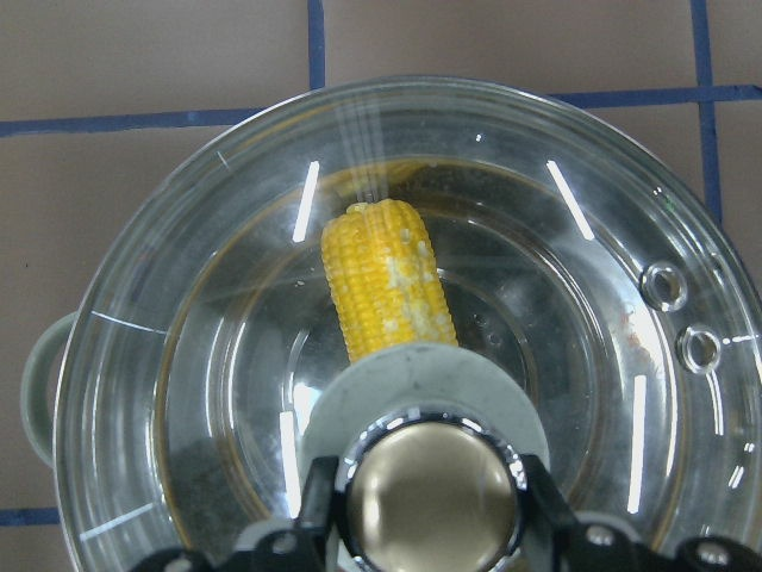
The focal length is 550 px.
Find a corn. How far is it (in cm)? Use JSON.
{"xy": [387, 294], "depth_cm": 23.9}
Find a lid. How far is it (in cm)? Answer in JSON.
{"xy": [591, 279], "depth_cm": 24.1}
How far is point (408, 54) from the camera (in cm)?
33.9
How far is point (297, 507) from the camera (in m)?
0.244
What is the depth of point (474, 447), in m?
0.135
